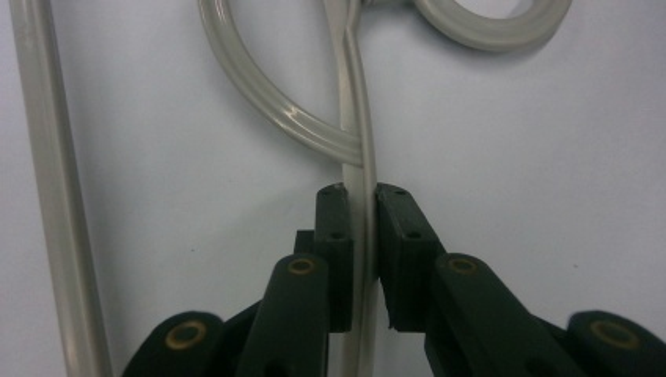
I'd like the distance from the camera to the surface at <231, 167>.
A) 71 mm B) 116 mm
B

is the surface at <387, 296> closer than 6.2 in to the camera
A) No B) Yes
B

